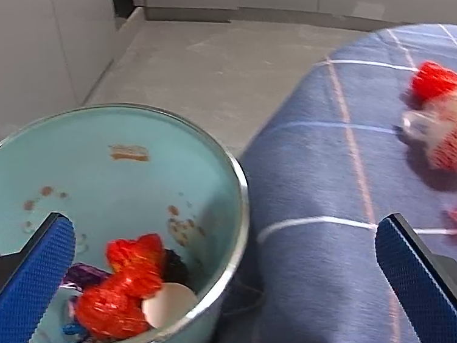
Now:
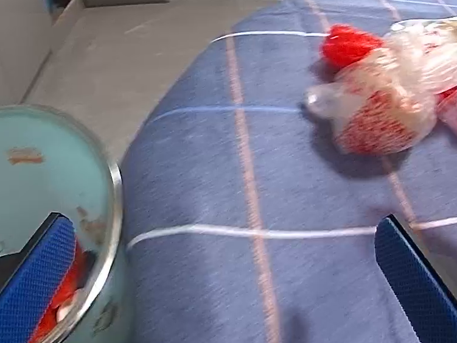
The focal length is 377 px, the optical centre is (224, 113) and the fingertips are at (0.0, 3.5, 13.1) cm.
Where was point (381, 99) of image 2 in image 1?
out of view
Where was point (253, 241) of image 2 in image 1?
[372, 232]
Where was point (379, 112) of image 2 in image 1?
out of view
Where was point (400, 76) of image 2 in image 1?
out of view
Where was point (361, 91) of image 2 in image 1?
[452, 118]
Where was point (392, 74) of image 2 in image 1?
out of view
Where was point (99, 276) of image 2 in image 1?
[234, 260]
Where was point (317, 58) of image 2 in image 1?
[406, 88]
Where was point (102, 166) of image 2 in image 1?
[222, 166]
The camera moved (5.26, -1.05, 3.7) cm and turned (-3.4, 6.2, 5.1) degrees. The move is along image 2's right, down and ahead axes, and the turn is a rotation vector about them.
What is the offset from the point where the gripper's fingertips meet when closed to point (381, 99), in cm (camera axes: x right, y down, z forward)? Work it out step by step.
Same point in image 1: out of view, so can't triangulate
Depth by eye ≈ 18.6 cm
Right of the camera ≈ 8.3 cm
Down from the camera ≈ -0.7 cm
From the fingertips = (right, down, depth) - fingertips = (8.3, -0.7, 18.6) - (0.0, 3.5, 13.1) = (8.3, -4.2, 5.5) cm
Between the fingers? no
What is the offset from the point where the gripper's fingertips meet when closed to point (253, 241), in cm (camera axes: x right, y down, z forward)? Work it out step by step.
Same point in image 1: (372, 232)
Lens distortion: too large to triangulate
Depth by eye ≈ 16.6 cm
Right of the camera ≈ 1.3 cm
Down from the camera ≈ 5.9 cm
From the fingertips = (right, down, depth) - fingertips = (1.3, 5.9, 16.6) - (0.0, 3.5, 13.1) = (1.3, 2.4, 3.5) cm
Between the fingers? no
